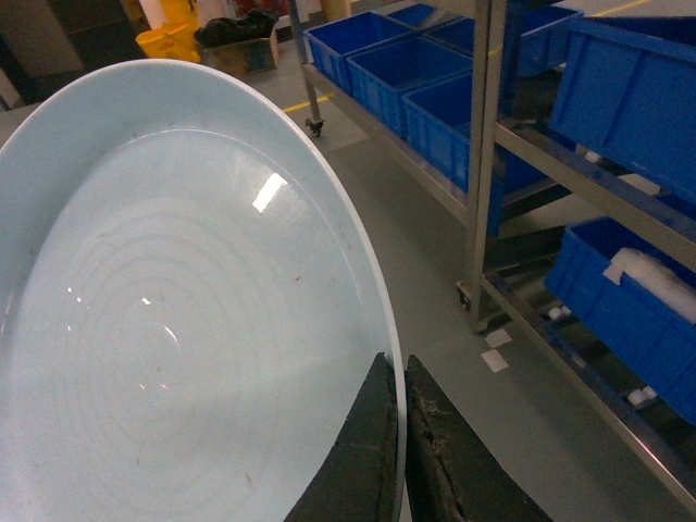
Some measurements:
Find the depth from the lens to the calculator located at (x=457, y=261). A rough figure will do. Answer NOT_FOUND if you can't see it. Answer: NOT_FOUND
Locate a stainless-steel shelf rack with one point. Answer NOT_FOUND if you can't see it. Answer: (x=484, y=163)
